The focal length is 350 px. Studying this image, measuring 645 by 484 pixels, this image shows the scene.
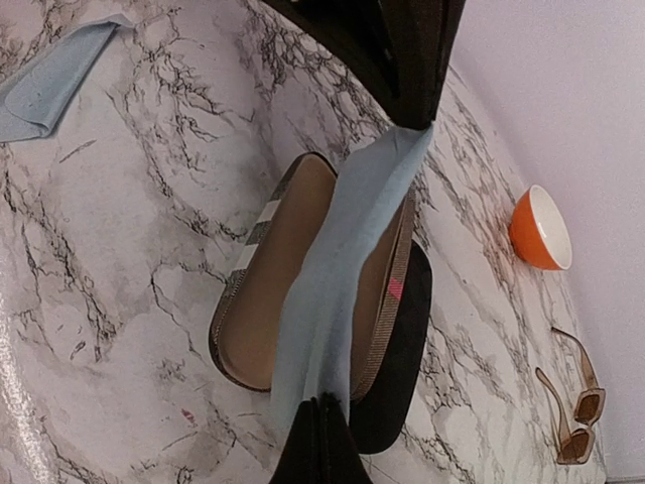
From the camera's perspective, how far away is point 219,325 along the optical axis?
0.519 feet

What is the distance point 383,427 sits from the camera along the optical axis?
184 mm

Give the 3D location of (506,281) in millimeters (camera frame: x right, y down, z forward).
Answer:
(227, 50, 367)

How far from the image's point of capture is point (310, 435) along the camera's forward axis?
7.3cm

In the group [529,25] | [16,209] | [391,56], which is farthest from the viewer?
[529,25]

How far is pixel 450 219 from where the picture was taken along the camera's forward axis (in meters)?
0.349

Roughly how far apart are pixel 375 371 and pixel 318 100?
9.99 inches

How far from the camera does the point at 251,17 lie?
32.0 centimetres

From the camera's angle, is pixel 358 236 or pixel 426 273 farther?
pixel 426 273

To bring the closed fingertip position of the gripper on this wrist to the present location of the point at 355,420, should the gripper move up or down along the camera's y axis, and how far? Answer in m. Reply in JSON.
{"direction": "down", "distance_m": 0.049}

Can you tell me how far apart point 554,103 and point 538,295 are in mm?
319

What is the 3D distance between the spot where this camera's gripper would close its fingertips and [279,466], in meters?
0.033

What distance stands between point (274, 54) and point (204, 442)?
330 millimetres

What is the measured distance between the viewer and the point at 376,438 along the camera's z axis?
0.594 feet

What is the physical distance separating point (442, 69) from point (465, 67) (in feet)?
1.931

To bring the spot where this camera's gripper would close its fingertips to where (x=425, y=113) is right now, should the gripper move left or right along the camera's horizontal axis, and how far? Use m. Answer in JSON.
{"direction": "right", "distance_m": 0.038}

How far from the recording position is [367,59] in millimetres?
109

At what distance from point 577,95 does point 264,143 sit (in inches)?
20.13

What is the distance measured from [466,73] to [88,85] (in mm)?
615

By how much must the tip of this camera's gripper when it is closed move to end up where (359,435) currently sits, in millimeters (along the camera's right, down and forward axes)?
(24, 59, 82)

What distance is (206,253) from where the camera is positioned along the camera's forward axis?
20.7 cm

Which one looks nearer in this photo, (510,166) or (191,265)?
(191,265)

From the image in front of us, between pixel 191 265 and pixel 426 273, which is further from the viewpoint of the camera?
pixel 426 273

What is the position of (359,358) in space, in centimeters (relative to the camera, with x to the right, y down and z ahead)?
(2.1, 5.6, 15.8)

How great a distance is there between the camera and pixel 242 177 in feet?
0.788

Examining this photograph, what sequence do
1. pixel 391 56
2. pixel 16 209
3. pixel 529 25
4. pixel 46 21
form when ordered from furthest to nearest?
pixel 529 25 → pixel 46 21 → pixel 16 209 → pixel 391 56

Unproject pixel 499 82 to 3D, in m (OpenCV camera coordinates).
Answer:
(0.332, -0.282, 0.520)
